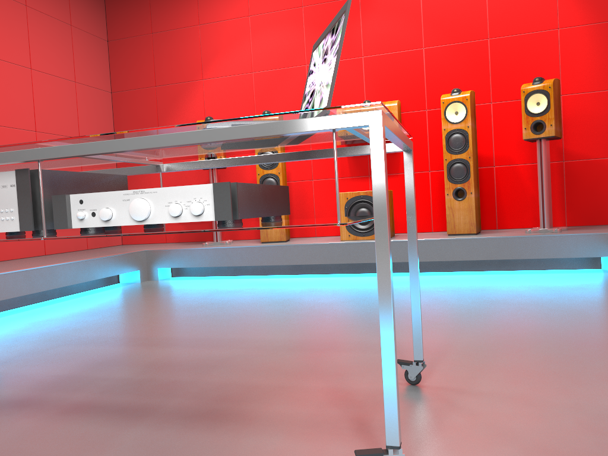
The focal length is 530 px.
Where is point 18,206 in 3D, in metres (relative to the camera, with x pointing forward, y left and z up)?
(1.20, 0.65, 0.05)

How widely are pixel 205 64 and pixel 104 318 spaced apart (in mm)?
2903

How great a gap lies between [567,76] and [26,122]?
4.19m

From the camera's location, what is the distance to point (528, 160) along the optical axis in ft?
13.4

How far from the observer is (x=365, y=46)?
14.5 ft

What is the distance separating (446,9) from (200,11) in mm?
2195

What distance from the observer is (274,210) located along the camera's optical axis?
128 cm

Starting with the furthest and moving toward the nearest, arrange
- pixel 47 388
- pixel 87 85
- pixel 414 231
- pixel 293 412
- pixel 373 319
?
pixel 87 85 > pixel 373 319 > pixel 47 388 > pixel 414 231 > pixel 293 412

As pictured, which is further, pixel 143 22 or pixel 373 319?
pixel 143 22

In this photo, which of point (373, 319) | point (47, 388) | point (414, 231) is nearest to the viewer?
point (414, 231)

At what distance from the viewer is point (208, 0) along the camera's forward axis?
4.81 meters

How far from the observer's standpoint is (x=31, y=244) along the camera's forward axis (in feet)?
13.6

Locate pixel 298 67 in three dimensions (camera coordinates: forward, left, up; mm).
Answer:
(4596, 49, 1402)

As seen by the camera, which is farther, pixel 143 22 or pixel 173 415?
pixel 143 22

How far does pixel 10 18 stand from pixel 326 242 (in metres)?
2.97

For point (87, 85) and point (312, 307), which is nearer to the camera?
point (312, 307)

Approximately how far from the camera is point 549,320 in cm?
213

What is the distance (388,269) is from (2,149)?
92 cm

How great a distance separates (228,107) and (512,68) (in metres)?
2.42

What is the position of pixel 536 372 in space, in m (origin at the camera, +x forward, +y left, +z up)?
(1.52, -0.67, -0.42)

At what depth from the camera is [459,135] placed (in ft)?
12.2

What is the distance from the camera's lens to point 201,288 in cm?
361

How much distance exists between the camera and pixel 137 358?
1921mm
